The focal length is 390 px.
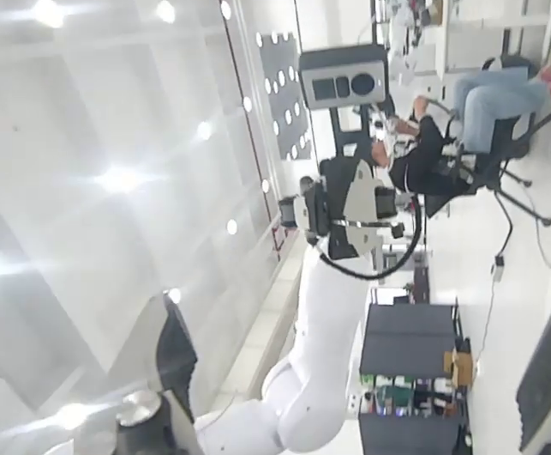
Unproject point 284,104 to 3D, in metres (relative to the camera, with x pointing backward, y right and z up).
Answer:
(-6.911, 0.263, 2.068)

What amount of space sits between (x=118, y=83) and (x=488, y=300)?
190.10 inches

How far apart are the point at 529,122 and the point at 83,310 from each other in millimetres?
4430

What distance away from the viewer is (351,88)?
290 millimetres

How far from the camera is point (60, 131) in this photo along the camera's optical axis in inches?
185.43

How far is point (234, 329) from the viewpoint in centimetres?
619.8

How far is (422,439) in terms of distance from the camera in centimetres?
407.6

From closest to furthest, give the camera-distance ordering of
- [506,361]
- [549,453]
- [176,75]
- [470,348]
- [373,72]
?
[549,453]
[373,72]
[506,361]
[470,348]
[176,75]

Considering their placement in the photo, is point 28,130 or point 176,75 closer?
point 28,130

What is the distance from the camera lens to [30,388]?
13.848 feet

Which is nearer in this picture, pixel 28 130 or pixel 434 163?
pixel 434 163

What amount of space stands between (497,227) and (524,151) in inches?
45.72

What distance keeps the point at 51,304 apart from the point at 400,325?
372.9 cm

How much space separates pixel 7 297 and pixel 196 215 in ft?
7.53

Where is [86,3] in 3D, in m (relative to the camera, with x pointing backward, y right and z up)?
(-5.020, -1.927, 2.383)

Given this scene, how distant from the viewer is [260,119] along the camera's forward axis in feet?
23.30

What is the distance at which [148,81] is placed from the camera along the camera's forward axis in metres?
5.43

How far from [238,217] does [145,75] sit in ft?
7.68

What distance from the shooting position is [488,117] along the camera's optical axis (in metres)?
1.88

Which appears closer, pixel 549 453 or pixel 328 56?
pixel 549 453

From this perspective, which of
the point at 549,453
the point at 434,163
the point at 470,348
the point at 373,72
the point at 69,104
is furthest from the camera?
the point at 69,104

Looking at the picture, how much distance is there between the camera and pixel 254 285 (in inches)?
261.67

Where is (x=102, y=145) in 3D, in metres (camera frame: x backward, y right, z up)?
(-4.889, -1.808, 0.859)
